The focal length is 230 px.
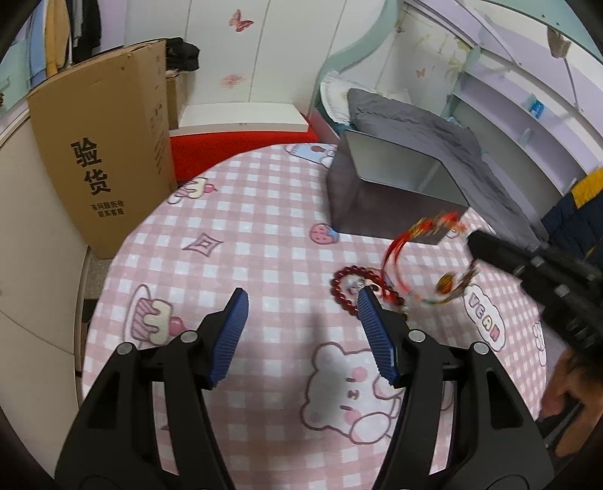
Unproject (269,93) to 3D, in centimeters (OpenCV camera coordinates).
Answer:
(-19.3, -80.2, 117.4)

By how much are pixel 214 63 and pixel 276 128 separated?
522 millimetres

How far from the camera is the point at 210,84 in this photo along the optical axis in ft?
3.334

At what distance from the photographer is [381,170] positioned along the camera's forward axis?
28.0cm

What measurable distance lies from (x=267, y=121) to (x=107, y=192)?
782 mm

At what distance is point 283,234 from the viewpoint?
212 millimetres

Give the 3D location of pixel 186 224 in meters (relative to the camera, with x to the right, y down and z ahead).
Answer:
(-0.106, -0.007, 0.194)

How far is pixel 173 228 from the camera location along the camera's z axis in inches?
7.39

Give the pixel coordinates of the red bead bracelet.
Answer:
(345, 290)

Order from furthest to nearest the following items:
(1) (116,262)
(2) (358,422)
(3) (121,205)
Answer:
(3) (121,205) > (1) (116,262) > (2) (358,422)

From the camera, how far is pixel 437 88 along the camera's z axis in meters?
1.320

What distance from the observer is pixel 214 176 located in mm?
242

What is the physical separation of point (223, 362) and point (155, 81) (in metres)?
0.807

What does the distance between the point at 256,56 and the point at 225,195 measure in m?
1.176

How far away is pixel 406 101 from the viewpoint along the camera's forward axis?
4.339 feet

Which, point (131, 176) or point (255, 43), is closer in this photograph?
point (131, 176)

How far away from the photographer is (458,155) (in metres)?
1.051

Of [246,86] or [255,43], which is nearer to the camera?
[255,43]
